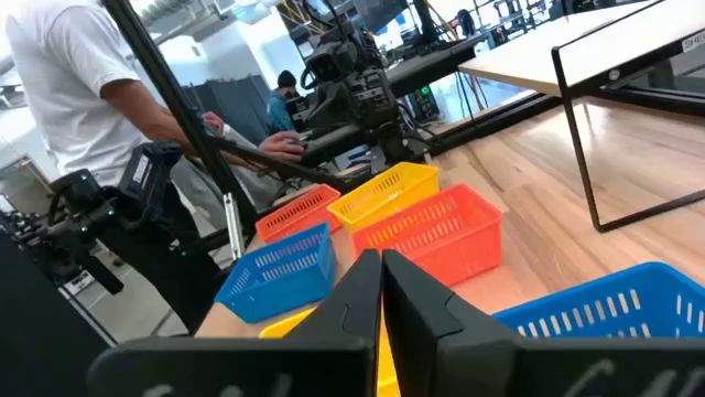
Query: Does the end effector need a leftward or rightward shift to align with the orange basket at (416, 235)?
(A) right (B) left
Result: (A)
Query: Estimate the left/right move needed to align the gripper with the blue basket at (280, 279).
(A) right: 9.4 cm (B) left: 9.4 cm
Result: (B)
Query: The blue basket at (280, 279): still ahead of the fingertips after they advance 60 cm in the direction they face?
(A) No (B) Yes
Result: (A)
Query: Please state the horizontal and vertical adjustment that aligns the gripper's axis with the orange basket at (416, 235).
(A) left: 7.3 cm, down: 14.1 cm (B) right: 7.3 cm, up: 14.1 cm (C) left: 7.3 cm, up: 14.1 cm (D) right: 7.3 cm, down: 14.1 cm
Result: (D)
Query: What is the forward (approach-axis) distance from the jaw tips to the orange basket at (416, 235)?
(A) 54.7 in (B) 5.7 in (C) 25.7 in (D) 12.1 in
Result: (D)
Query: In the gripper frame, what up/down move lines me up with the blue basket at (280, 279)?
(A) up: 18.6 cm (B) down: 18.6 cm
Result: (B)
